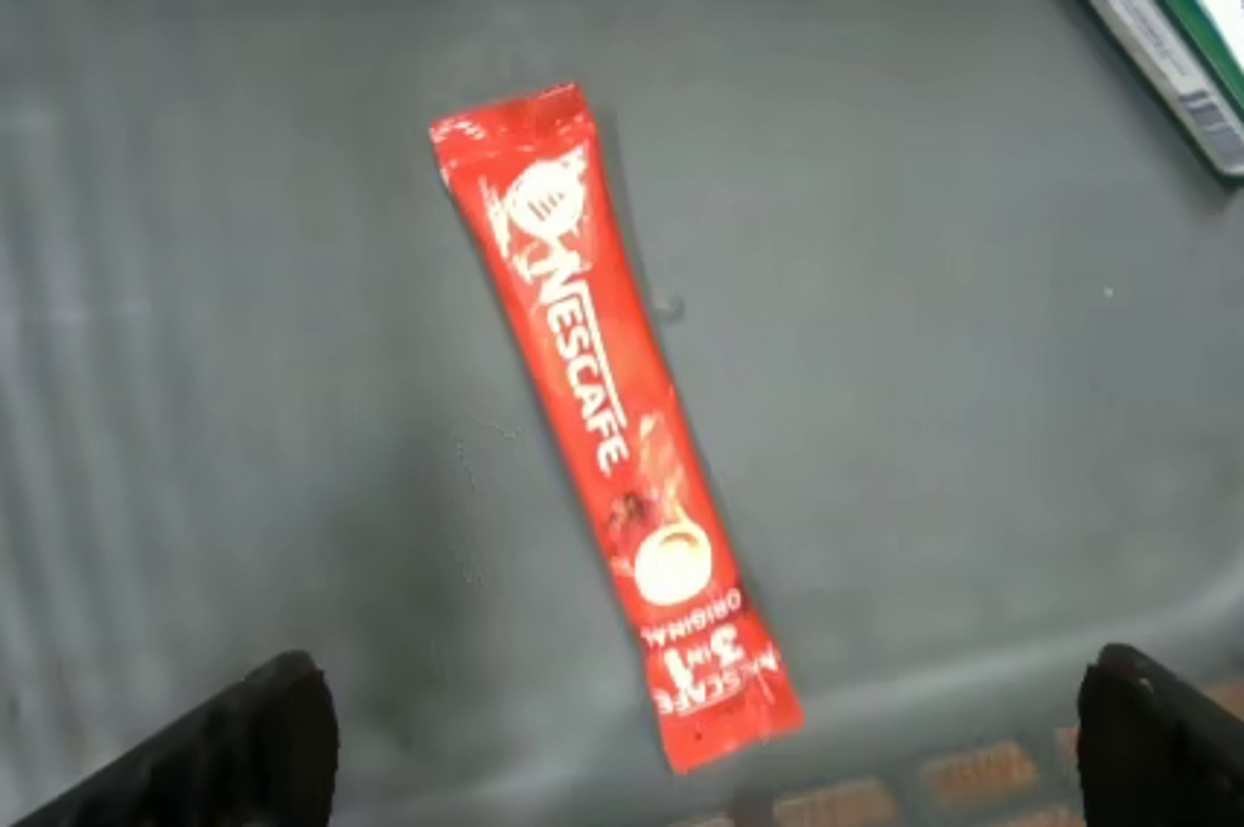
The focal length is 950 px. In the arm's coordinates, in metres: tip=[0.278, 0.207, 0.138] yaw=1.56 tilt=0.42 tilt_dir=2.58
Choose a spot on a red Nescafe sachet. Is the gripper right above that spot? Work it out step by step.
Red Nescafe sachet: pixel (619, 426)
Where the gripper would land: (586, 466)
Gap right in the picture ~ 0.008 m
Gap up in the picture ~ 0.009 m
Picture right, in the arm's axes = (cos(yaw), sin(yaw)) = (cos(1.56), sin(1.56)) = (0.011, 1.000)
Picture up, in the arm's axes = (-sin(yaw), cos(yaw)) = (-1.000, 0.011)
Move = gap right * picture right + gap up * picture up = 0.008 * (0.011, 1.000) + 0.009 * (-1.000, 0.011) = (-0.009, 0.008) m
Target = tip + move = (0.278, 0.207) + (-0.009, 0.008) = (0.269, 0.215) m
Distance to move = sqrt((-0.009)**2 + 0.008**2) = 0.012 m
Lined up (within 0.02 m)? 0.012 < 0.02, so yes
